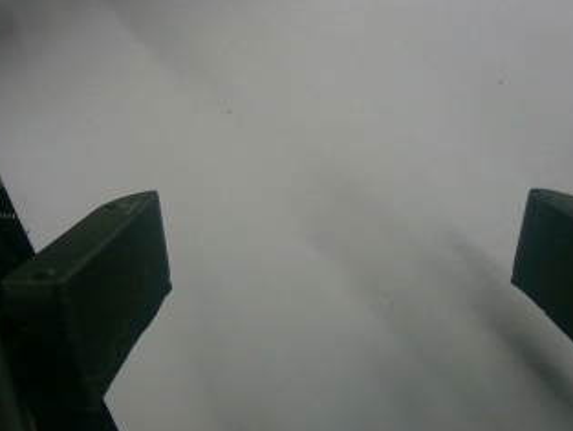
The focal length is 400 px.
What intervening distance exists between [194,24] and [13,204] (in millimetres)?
133

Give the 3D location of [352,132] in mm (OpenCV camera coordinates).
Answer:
(26, -32, 153)

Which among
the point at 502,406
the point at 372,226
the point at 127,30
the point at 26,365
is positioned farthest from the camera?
the point at 127,30

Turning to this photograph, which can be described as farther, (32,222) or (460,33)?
(32,222)

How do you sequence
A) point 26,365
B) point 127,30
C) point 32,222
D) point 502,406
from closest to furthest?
1. point 26,365
2. point 502,406
3. point 32,222
4. point 127,30

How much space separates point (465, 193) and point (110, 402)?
14.8 centimetres

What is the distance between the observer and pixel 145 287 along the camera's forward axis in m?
0.09

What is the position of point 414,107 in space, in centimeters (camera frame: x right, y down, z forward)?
(4.8, -4.1, 14.7)

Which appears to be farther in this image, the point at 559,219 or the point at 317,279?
the point at 317,279

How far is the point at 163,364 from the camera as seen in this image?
149 mm

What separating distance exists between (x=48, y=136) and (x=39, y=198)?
0.04 m

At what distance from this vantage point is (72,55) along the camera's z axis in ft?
0.81

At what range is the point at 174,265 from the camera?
0.533ft

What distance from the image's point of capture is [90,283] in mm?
68

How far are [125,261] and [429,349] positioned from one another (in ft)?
0.29

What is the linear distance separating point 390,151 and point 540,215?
6.8cm

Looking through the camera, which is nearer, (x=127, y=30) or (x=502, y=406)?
(x=502, y=406)

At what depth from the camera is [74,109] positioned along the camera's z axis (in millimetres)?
226

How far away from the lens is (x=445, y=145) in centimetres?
13.6

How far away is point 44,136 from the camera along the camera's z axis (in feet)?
0.74

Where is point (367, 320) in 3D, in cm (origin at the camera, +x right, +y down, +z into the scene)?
(2.6, 3.3, 12.6)

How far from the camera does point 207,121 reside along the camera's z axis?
0.18m

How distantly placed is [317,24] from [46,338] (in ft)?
0.54
